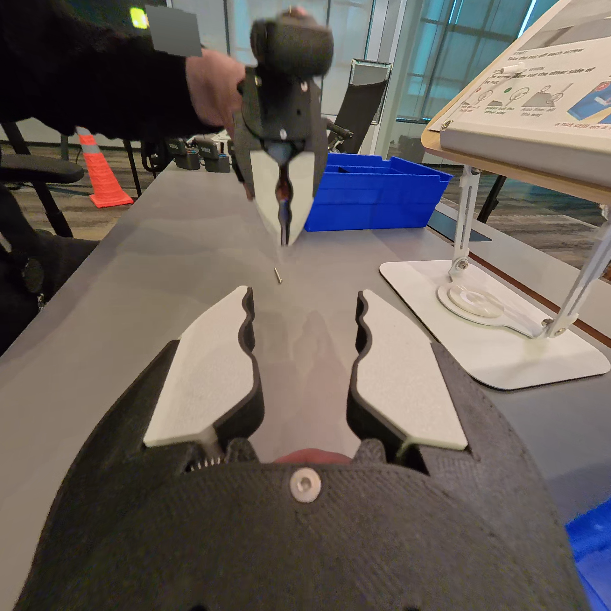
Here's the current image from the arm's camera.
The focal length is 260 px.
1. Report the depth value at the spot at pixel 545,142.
about 18.3 cm
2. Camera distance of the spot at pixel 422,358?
about 8.5 cm
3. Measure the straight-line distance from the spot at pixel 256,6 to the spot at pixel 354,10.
about 149.3 cm
